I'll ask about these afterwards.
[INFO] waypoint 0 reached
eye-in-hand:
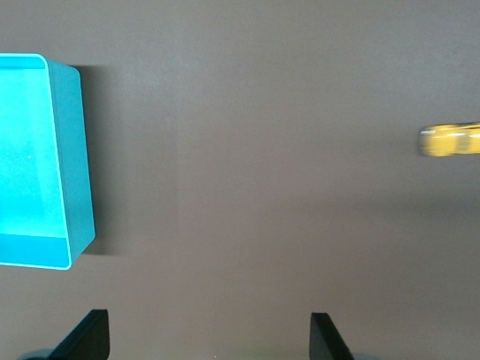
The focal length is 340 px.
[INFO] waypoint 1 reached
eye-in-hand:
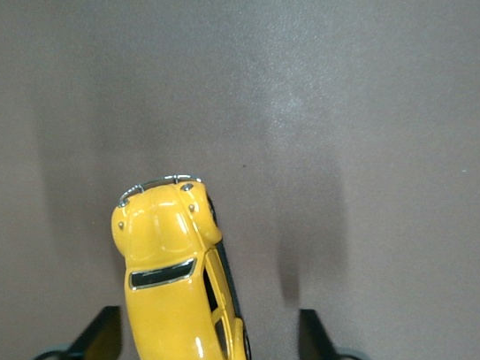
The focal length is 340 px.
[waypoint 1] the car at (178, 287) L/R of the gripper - left
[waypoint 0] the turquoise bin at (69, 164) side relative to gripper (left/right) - left
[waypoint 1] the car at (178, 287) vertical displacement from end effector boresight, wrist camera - up by 0.029 m
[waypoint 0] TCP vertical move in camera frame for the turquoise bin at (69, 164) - up
